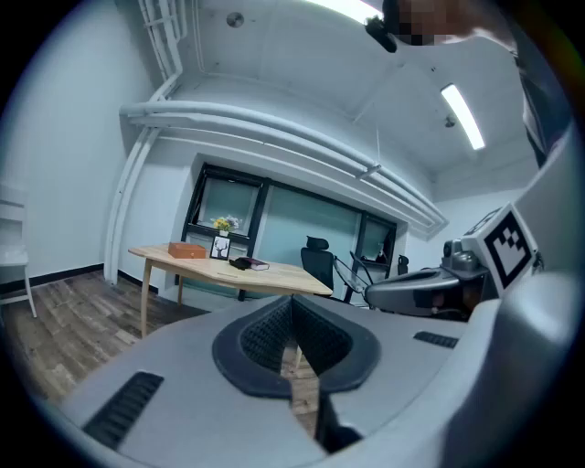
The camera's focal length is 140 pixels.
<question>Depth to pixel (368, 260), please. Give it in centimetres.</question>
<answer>233.7 centimetres</answer>
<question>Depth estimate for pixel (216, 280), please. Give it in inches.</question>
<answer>28.5 inches</answer>
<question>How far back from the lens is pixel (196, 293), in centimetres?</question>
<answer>155.4 centimetres</answer>
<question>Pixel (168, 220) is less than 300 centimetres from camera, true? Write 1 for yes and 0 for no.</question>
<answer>1</answer>
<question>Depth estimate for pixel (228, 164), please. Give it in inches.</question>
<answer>63.0 inches</answer>
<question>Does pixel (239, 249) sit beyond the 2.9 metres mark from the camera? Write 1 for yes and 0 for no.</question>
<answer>0</answer>
